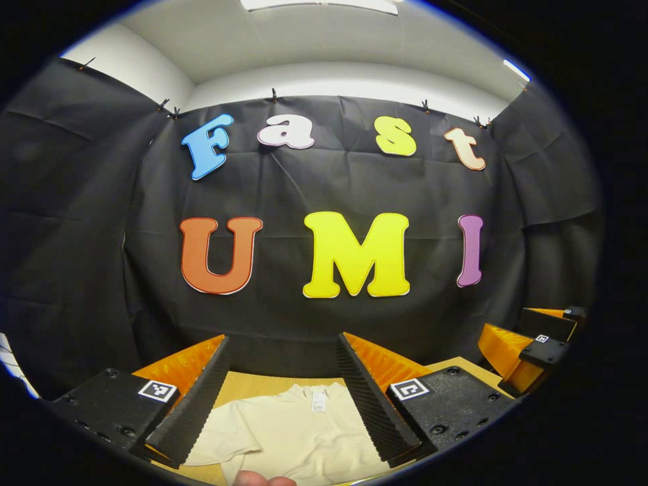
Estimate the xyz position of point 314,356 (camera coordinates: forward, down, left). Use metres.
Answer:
(0.595, 0.407, 0.017)

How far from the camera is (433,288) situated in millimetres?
641

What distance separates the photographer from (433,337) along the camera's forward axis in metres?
0.628

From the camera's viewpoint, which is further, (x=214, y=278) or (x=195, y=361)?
(x=214, y=278)

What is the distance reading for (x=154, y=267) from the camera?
0.582 m

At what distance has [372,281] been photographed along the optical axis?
63.6 centimetres

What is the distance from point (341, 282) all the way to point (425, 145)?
0.733 meters

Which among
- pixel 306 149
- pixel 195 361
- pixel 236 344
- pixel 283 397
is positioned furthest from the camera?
pixel 306 149

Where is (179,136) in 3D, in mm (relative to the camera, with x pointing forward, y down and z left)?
(682, -546, 607)

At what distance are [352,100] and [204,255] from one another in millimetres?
984

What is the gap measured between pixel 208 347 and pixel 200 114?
3.553 ft

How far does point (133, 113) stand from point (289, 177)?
0.828 m

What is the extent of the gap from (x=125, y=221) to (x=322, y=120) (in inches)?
36.26

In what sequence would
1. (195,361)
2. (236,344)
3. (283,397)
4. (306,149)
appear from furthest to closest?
1. (306,149)
2. (236,344)
3. (283,397)
4. (195,361)

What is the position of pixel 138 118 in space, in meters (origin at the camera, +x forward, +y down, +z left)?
(0.519, -0.652, 0.782)

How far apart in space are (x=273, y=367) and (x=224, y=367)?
1.996 feet

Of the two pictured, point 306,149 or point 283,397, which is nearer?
point 283,397

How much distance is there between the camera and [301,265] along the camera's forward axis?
0.635 m

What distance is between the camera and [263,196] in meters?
0.692

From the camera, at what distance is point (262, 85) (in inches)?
30.73

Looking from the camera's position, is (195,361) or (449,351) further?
(449,351)

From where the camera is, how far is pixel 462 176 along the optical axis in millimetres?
719

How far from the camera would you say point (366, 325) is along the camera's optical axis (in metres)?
0.617
